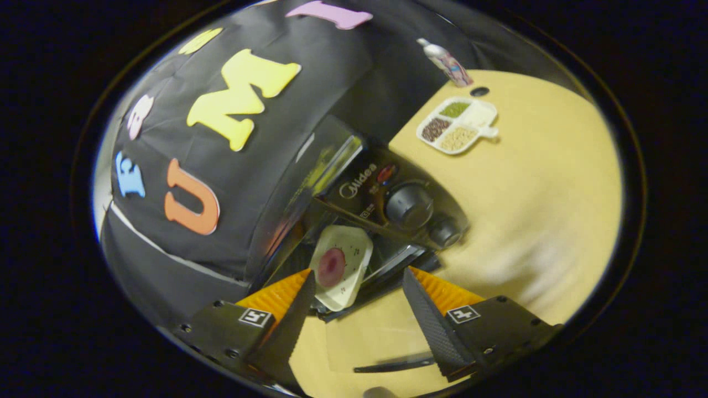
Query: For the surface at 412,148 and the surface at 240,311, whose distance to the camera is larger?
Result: The surface at 412,148.
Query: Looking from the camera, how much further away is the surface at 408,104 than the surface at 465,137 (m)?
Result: ~0.192 metres.
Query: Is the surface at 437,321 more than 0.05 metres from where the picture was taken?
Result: Yep.
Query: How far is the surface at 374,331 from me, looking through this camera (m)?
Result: ~0.213 metres.
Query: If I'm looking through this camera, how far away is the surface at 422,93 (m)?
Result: ~0.402 metres.
